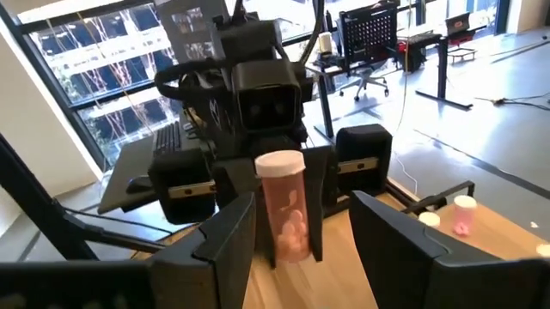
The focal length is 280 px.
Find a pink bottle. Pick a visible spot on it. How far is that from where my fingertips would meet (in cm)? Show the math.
Where the fingertips would meet: at (307, 202), depth ≈ 10.9 cm
Pink bottle: at (284, 206), depth ≈ 15.4 cm
Ahead = object depth - fingertip depth = 15.4 - 10.9 = 4.5 cm
Right of the fingertips ≈ -0.9 cm
Down from the fingertips ≈ 1.0 cm
Total distance = √(ahead² + right² + down²) = √(4.5² + (-0.9)² + 1.0²) = 4.7 cm
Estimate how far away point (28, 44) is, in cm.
266.1
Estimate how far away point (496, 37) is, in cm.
434.6
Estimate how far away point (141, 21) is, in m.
2.904
